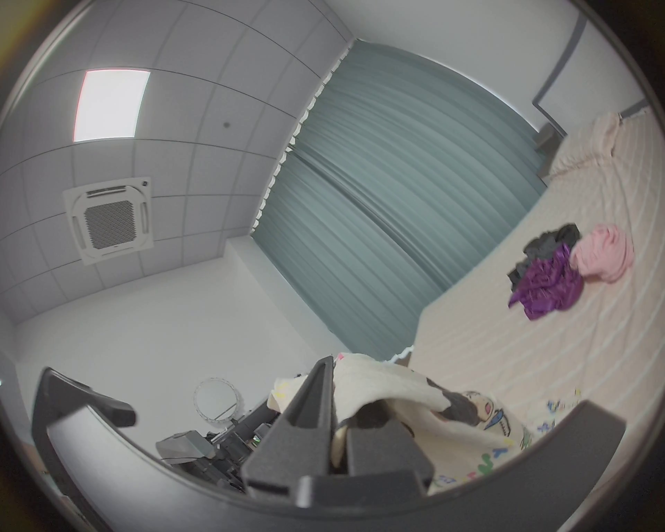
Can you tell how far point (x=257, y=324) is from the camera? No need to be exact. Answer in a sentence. The distance from the camera to point (x=257, y=324) is 234 centimetres.
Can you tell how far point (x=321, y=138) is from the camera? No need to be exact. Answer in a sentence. The distance from the camera to point (x=321, y=138) is 185 centimetres.
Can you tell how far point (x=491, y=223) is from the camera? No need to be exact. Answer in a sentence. The distance from the camera to point (x=491, y=223) is 122 centimetres.
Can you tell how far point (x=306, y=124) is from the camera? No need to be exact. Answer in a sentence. The distance from the camera to point (x=306, y=124) is 190 centimetres.
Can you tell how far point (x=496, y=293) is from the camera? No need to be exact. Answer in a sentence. The distance from the camera to point (x=496, y=293) is 70 centimetres.
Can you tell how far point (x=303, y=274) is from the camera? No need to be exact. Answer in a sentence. The distance from the camera to point (x=303, y=274) is 252 centimetres.
